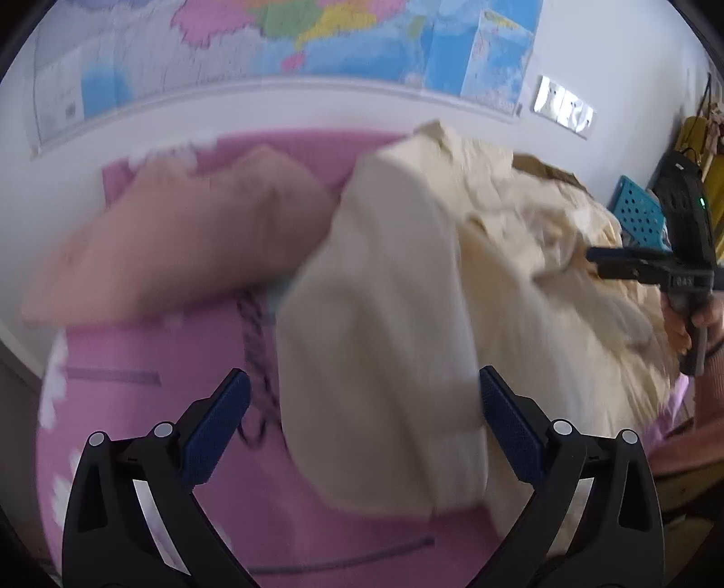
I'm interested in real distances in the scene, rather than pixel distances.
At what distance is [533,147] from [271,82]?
55.9 cm

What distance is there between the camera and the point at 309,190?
0.26m

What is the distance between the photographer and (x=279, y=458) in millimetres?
145

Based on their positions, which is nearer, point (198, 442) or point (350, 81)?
point (198, 442)

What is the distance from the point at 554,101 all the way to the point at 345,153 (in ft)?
1.66

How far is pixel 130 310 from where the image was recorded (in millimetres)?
173

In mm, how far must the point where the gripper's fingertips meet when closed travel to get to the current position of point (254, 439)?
89

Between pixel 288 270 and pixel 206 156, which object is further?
pixel 206 156

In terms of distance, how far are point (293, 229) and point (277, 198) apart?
3.5cm

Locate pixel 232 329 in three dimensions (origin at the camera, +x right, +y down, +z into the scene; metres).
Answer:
(-0.098, 0.026, 0.200)

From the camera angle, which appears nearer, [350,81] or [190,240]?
[190,240]

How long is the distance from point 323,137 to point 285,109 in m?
0.07

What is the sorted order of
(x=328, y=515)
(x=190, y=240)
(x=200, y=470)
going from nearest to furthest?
1. (x=200, y=470)
2. (x=328, y=515)
3. (x=190, y=240)

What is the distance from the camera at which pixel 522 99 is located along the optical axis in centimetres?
38.1

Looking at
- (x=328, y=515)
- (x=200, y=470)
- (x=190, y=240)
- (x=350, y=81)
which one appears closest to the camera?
(x=200, y=470)

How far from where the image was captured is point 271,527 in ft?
0.38

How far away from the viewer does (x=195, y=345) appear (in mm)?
186

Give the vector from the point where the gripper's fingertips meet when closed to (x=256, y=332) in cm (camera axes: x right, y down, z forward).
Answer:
(-7.9, -0.7, 7.2)

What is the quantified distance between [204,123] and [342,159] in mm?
215

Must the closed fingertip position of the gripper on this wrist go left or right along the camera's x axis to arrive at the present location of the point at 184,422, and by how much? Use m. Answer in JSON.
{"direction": "left", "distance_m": 0.054}

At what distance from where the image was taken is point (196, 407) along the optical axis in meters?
0.08

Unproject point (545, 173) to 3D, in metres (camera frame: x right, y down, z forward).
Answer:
(0.366, -0.243, 0.416)

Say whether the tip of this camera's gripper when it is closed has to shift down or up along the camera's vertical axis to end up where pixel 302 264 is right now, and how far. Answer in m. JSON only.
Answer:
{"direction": "up", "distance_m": 0.062}

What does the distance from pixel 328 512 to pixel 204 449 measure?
106mm

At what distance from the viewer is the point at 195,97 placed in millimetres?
248

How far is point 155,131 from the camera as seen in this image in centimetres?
25.5

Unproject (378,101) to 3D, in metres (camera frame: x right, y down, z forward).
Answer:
(0.029, -0.298, 0.349)
